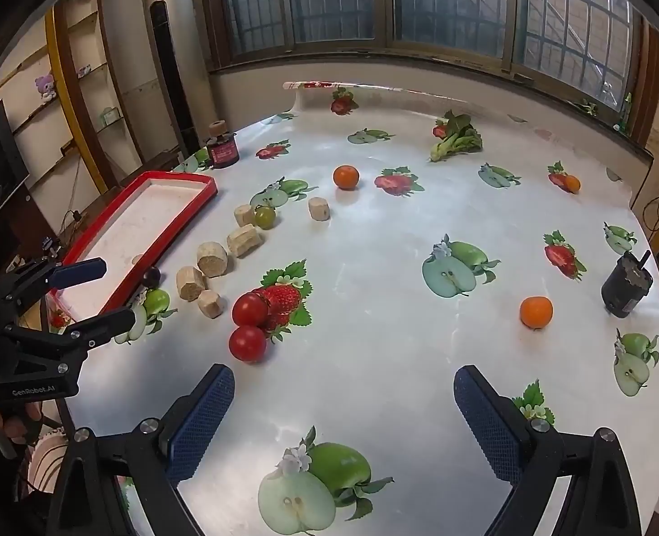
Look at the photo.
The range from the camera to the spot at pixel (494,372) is 199 millimetres.
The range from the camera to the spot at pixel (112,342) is 253 millimetres.
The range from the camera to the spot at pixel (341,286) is 277 millimetres.
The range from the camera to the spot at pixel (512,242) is 299 millimetres.
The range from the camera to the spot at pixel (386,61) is 1082 millimetres.
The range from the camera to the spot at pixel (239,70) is 1567 millimetres.
